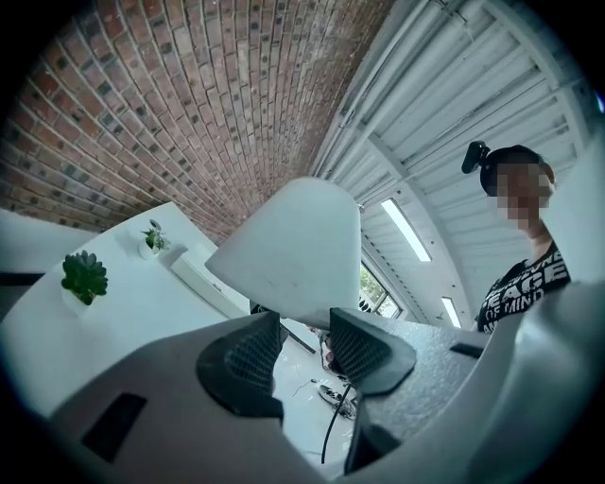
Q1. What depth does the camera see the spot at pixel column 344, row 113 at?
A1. 1261 millimetres

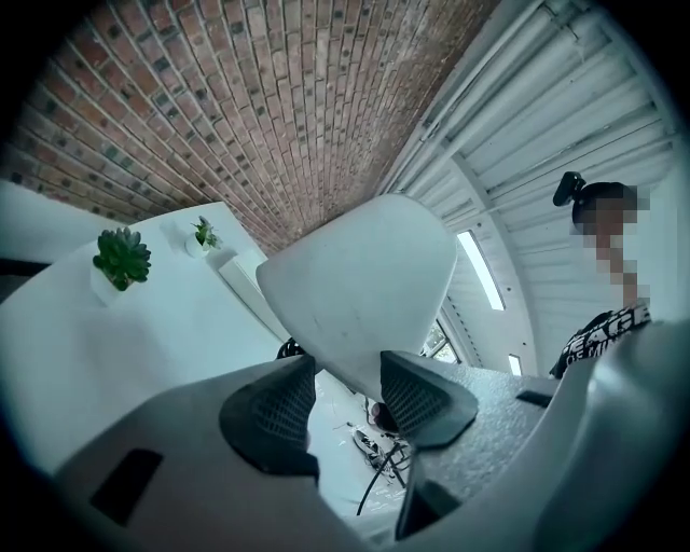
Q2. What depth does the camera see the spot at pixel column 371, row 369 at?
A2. 93 millimetres

